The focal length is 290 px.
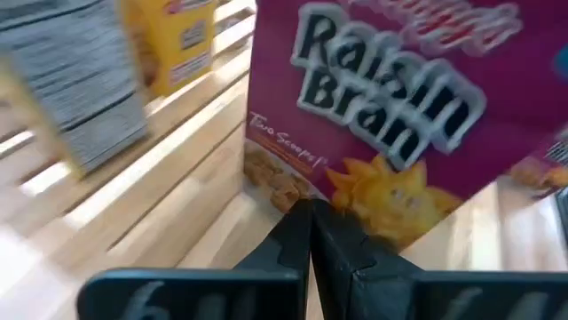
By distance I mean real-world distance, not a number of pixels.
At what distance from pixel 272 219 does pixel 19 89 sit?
0.11m

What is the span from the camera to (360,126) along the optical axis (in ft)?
0.28

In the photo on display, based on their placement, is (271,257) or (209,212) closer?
(271,257)

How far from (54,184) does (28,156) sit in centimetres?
2.1

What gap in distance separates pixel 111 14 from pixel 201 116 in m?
0.09

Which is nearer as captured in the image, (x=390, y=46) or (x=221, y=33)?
(x=390, y=46)

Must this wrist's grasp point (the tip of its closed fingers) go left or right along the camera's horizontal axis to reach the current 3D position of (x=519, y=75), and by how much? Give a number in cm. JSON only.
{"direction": "right", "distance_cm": 3.7}

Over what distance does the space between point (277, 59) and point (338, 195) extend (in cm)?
5.1

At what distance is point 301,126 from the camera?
0.10 metres

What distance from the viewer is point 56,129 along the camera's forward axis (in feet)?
0.34

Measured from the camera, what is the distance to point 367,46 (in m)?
0.07

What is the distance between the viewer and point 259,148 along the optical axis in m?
0.12

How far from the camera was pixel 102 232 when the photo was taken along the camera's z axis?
0.399 ft

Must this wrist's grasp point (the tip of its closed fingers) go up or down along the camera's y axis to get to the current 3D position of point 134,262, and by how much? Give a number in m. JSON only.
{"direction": "down", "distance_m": 0.022}

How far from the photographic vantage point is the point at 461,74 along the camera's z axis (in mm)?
63

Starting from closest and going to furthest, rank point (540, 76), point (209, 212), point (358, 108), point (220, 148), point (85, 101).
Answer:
point (540, 76) → point (358, 108) → point (85, 101) → point (209, 212) → point (220, 148)

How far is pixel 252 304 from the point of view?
0.04m

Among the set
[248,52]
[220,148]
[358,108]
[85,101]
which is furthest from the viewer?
[248,52]

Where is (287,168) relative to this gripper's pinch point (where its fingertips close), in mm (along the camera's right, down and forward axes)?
(-9, -17, 7)

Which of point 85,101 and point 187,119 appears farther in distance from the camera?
point 187,119

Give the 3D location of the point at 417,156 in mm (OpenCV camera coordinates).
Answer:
(37, -2, 80)

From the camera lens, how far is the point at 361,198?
9.8 cm

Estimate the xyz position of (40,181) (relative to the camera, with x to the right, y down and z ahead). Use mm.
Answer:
(-110, 9, 128)

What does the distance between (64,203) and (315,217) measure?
112mm

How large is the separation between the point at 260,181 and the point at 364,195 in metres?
0.06

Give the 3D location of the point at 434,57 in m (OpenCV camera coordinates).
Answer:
(0.034, -0.024, 0.065)

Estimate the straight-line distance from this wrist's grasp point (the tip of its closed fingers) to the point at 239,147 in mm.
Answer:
75
